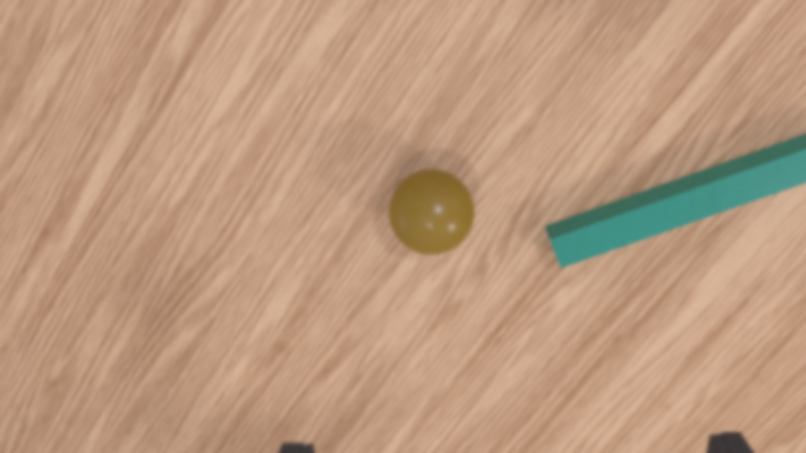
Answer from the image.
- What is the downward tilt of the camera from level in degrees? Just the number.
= 66
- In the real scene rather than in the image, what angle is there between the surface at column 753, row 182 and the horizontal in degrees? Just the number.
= 0
